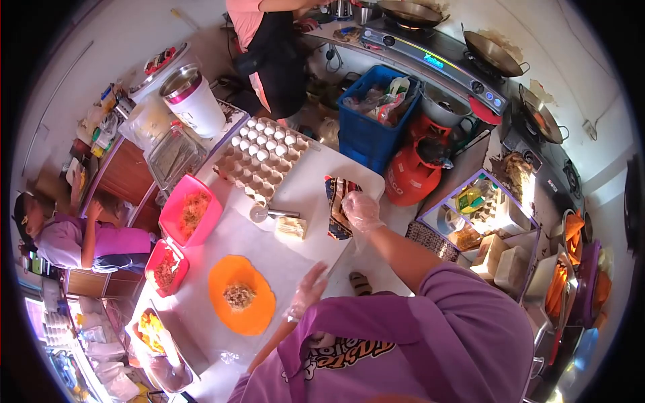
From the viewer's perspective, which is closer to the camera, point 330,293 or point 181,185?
point 181,185

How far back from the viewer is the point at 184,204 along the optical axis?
0.627 meters

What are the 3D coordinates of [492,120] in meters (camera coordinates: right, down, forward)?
(0.694, -0.359, 0.591)

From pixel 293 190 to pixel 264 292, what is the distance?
1.126ft

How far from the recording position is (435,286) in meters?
0.307

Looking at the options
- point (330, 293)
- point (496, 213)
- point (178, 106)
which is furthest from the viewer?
point (330, 293)

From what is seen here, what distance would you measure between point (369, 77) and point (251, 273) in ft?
4.175

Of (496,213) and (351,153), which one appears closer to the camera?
(496,213)

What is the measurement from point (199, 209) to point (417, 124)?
1243mm

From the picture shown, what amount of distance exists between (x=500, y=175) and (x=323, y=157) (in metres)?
0.711

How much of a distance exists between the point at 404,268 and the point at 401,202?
935 mm

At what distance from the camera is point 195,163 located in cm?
67.3

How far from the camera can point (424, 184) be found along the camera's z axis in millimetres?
1070

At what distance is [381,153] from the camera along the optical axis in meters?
1.138

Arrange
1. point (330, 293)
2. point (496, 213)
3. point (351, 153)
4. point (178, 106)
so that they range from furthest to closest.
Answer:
1. point (351, 153)
2. point (330, 293)
3. point (496, 213)
4. point (178, 106)

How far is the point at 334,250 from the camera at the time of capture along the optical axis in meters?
0.622

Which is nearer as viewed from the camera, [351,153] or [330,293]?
[330,293]

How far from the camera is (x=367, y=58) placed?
3.881ft

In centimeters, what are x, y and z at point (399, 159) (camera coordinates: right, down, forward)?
(40.5, -26.4, 107.9)

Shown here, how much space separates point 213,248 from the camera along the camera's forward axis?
64.2 cm

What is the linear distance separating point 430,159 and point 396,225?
1.763ft

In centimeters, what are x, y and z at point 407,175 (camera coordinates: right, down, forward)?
(43.7, -17.1, 104.3)

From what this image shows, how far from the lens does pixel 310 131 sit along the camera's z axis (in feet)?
5.164
